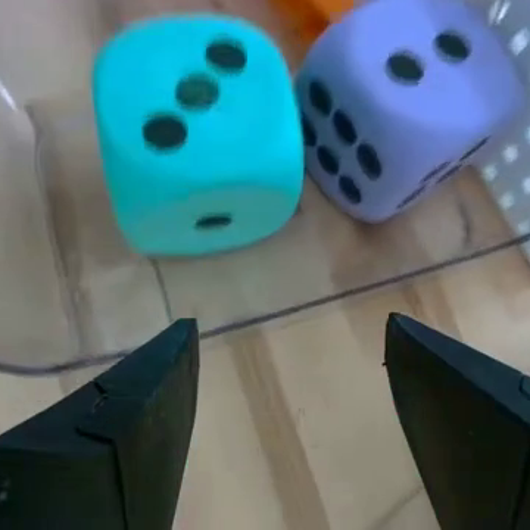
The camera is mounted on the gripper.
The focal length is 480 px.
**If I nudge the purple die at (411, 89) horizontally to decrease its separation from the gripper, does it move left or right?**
left

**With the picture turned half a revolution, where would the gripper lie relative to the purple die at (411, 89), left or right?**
right

